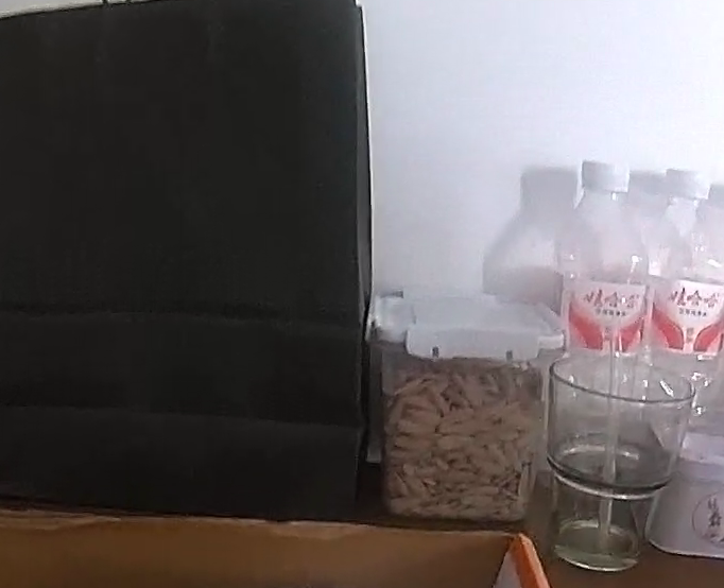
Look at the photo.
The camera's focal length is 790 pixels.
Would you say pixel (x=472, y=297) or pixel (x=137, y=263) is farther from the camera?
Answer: pixel (x=472, y=297)
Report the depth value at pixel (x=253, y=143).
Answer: approximately 45.2 cm
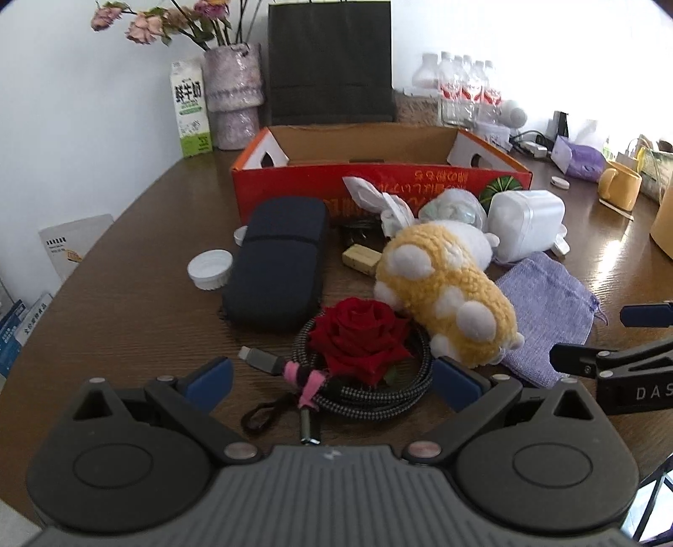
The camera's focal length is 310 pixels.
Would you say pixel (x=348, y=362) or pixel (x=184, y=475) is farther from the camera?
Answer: pixel (x=348, y=362)
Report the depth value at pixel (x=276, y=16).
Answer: approximately 46.0 cm
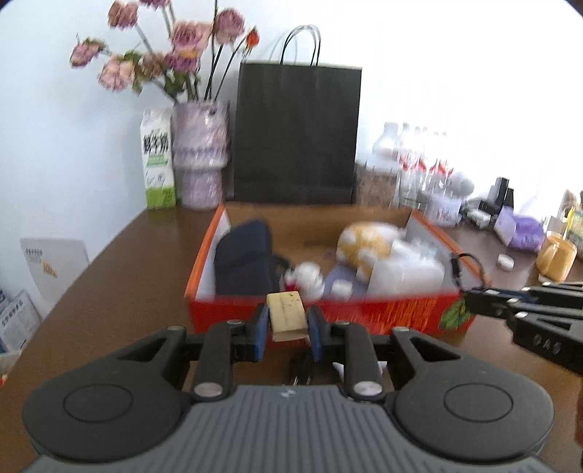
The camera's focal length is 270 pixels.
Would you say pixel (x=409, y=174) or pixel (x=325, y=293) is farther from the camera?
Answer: pixel (x=409, y=174)
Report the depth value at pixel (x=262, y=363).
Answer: approximately 24.7 cm
